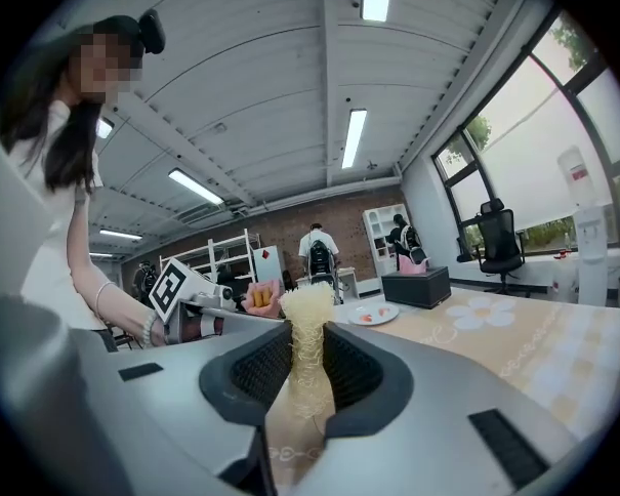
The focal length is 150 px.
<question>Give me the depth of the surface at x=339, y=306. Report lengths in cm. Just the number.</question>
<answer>62.3</answer>
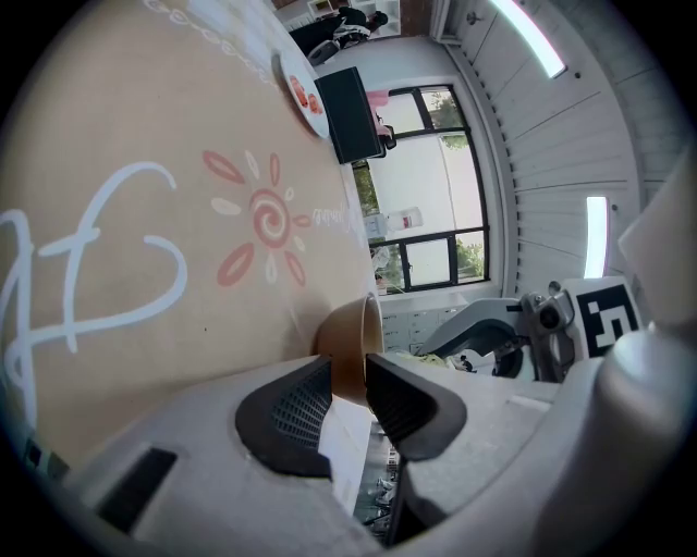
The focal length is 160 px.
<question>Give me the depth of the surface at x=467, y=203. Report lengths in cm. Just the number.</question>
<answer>232.9</answer>
